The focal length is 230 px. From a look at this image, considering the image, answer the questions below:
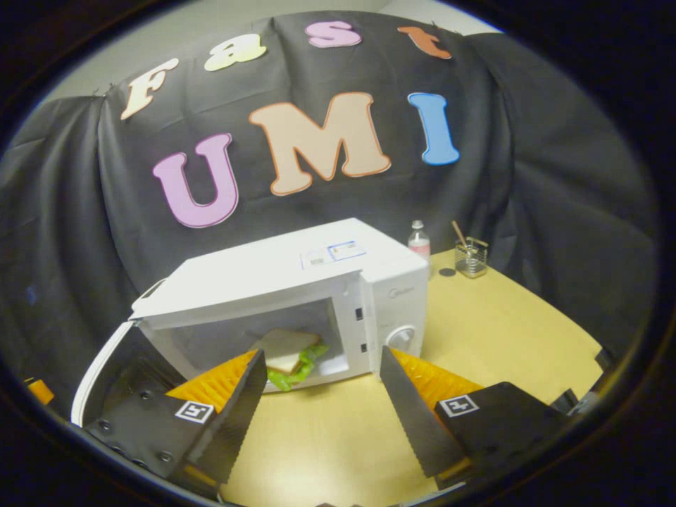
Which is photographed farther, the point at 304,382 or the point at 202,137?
the point at 202,137

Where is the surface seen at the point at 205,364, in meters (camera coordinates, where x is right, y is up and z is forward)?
(-0.241, -0.234, 0.322)

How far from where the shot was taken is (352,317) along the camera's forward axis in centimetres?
28.7

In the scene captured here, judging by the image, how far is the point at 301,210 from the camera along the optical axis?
0.63 metres

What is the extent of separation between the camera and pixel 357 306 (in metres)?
0.28

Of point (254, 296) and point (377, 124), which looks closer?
point (254, 296)

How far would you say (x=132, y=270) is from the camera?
0.59 m

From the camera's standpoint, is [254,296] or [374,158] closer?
[254,296]

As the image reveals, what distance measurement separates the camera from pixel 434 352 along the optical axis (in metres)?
0.38

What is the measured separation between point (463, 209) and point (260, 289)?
2.464ft

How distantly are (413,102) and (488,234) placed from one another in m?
0.64

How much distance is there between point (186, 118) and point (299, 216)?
1.693 feet

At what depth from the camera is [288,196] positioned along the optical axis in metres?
0.61

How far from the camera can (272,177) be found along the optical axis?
57.8 cm

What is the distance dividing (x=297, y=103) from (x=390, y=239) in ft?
1.68

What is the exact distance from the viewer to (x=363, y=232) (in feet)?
1.32

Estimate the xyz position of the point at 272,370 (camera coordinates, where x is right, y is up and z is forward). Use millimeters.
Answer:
(-101, -212, 307)

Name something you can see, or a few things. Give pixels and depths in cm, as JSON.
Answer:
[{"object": "white microwave oven", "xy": [290, 282], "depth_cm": 25.2}, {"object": "bottle", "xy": [419, 241], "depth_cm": 60.3}, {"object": "wooden table", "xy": [502, 324], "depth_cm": 38.8}, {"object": "sandwich", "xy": [288, 351], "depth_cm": 33.3}]
